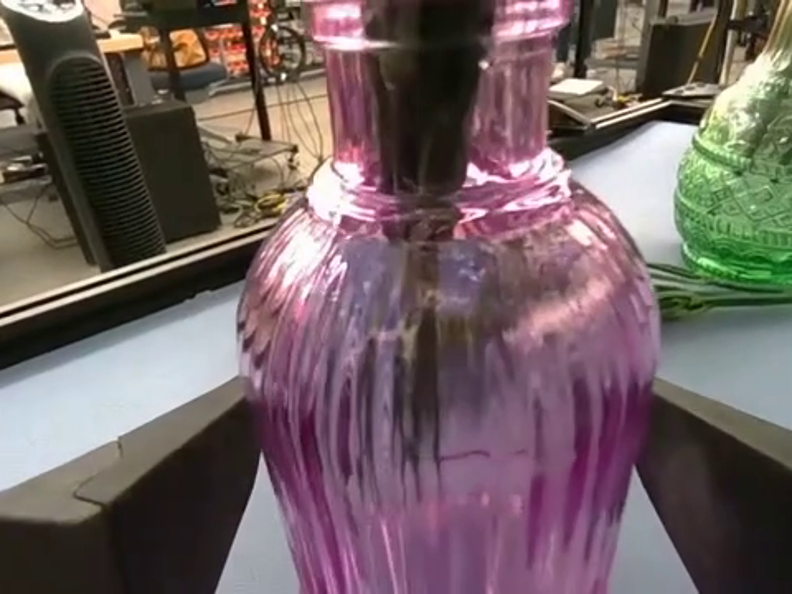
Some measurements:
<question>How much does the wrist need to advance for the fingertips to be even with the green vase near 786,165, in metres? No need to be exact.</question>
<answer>0.11 m</answer>
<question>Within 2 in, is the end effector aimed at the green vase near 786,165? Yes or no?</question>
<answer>no</answer>
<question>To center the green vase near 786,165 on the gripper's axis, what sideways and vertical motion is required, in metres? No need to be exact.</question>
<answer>right by 0.14 m and up by 0.04 m</answer>
